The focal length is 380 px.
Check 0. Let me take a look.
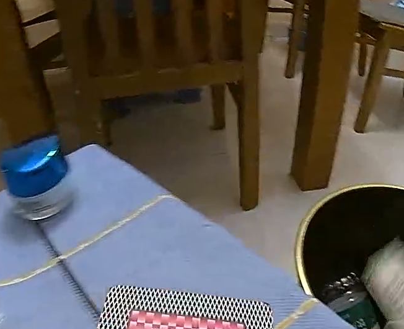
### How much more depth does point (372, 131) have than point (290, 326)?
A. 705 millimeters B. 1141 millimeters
B

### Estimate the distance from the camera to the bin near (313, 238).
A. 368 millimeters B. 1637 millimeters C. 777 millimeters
A

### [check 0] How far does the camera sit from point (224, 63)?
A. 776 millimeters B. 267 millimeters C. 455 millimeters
A

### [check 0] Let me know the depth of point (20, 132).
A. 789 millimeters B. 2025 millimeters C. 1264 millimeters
A

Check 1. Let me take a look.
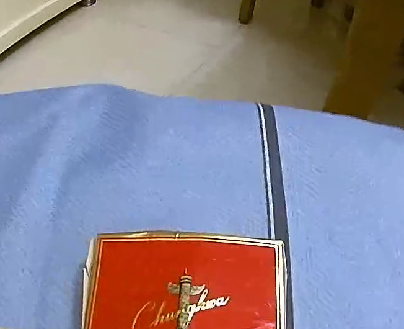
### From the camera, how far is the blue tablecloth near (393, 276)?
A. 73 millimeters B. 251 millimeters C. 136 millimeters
C

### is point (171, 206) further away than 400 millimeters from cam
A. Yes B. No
B

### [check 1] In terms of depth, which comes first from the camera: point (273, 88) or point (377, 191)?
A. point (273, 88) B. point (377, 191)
B

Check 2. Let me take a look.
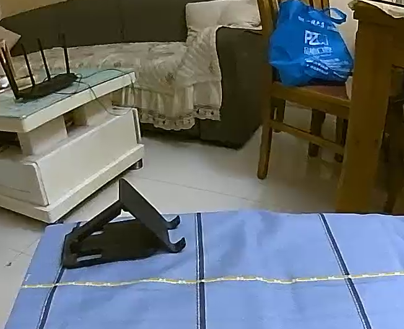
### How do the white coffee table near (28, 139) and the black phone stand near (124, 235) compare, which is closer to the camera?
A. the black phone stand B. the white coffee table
A

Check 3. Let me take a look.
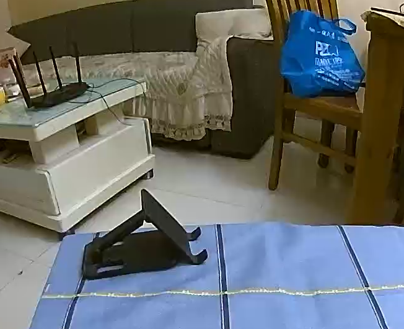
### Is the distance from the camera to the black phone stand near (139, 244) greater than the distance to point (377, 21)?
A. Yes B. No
B

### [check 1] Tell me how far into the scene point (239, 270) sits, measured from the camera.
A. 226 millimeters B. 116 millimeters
B

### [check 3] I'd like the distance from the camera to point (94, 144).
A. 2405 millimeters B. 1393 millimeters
B

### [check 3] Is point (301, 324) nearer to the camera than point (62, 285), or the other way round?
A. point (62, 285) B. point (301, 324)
B

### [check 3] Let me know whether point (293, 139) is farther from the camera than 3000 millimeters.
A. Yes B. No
B

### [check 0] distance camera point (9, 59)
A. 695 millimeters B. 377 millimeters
A

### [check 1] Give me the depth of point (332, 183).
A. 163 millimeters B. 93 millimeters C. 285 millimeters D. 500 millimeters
A

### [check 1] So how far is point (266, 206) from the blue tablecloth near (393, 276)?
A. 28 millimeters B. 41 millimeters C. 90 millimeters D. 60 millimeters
D

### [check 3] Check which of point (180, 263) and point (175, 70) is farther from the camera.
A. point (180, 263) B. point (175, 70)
B

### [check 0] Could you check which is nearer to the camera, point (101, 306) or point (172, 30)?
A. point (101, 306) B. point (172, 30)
A

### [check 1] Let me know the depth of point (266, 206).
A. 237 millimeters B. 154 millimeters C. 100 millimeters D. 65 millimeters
B

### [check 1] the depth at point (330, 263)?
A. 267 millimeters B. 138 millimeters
B

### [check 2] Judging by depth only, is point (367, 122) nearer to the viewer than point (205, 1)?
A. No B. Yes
B

